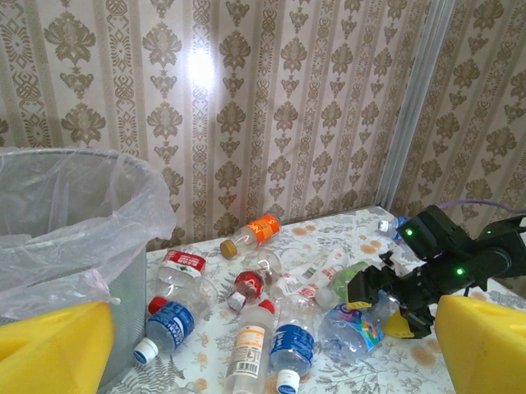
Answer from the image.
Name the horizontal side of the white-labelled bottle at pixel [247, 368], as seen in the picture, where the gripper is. right
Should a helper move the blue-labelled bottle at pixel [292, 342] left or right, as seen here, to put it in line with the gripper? left
